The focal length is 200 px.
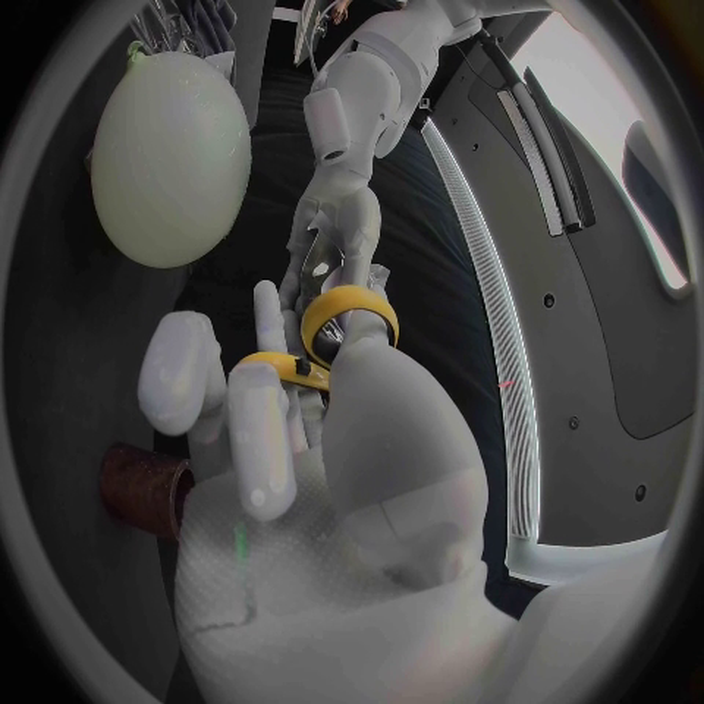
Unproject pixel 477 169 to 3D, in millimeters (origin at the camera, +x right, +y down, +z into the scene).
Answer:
(1192, -1326, 1275)

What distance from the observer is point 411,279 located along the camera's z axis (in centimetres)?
101.0

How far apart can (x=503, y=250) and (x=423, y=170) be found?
978 millimetres

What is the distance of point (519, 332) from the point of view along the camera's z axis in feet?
3.354

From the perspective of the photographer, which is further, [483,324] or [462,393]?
[483,324]

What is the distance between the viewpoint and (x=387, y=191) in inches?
45.54

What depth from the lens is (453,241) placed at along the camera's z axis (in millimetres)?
1344

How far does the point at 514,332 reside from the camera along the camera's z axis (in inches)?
41.93

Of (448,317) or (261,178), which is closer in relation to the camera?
(261,178)

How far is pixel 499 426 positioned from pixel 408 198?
1408mm

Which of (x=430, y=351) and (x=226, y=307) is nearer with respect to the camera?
(x=226, y=307)

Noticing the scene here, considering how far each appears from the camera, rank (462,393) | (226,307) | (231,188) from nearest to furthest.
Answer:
(231,188)
(226,307)
(462,393)

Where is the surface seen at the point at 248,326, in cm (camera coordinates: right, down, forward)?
(-31.8, -6.5, 59.8)

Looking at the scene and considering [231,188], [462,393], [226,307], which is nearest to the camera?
[231,188]

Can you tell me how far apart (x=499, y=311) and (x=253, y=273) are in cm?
152.9

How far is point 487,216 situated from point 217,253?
1842mm

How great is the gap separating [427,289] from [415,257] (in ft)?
0.573

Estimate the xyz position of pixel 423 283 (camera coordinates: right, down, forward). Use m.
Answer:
(0.433, -0.304, 1.044)

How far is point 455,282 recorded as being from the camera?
1.193 metres

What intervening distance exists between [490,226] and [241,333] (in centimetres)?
178.8

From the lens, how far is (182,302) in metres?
0.515

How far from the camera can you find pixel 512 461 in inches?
37.69

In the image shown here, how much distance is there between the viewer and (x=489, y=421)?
3.307 feet
